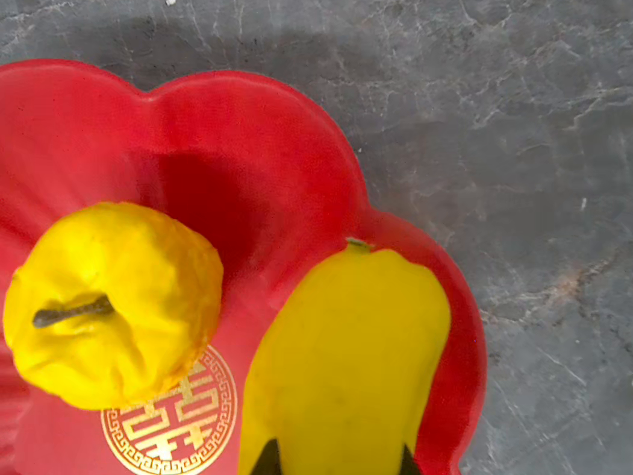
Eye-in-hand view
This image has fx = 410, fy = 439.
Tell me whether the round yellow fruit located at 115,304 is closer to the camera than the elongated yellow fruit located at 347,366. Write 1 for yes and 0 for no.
0
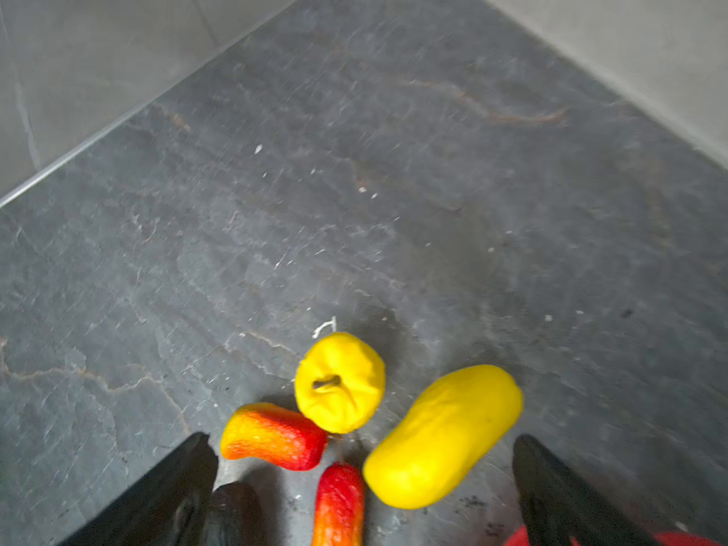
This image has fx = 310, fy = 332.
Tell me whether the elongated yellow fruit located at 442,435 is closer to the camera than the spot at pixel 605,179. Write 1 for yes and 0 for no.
1
